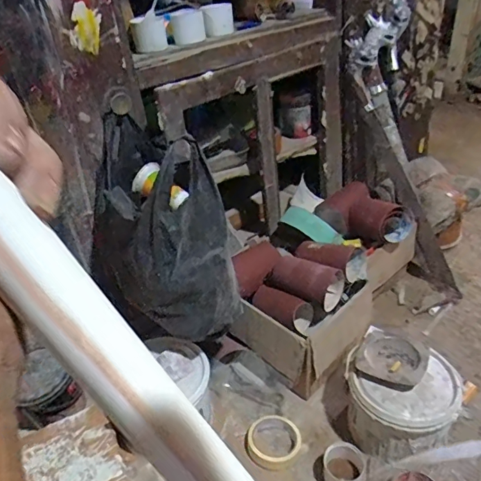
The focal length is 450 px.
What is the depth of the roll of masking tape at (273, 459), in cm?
80.9
